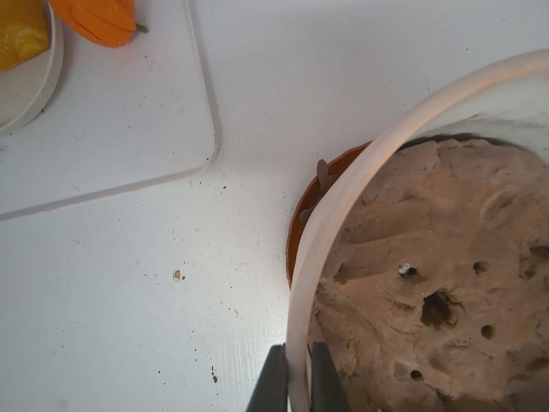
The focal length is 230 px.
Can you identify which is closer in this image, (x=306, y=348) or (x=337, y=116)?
(x=306, y=348)

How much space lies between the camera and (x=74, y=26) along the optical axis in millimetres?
204

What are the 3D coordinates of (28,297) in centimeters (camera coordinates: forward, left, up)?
(24.9, 26.4, -9.2)

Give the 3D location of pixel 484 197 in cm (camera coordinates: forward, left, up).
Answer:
(11.2, -10.4, 0.4)

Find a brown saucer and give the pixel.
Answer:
(294, 235)

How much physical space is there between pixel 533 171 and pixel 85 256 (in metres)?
0.36

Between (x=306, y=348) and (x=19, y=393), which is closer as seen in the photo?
(x=306, y=348)

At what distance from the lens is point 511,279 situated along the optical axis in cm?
11.0

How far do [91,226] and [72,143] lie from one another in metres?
0.08

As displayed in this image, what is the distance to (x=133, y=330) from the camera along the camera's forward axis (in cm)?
24.1

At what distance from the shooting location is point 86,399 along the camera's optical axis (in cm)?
24.6

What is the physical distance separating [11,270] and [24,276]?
15 mm

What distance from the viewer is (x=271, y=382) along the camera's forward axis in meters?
0.07

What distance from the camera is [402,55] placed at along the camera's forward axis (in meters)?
0.23

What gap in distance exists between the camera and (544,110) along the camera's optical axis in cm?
9.5

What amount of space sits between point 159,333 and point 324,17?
0.35 meters

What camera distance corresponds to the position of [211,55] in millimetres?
243

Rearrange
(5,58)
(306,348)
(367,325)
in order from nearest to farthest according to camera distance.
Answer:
(306,348) < (367,325) < (5,58)
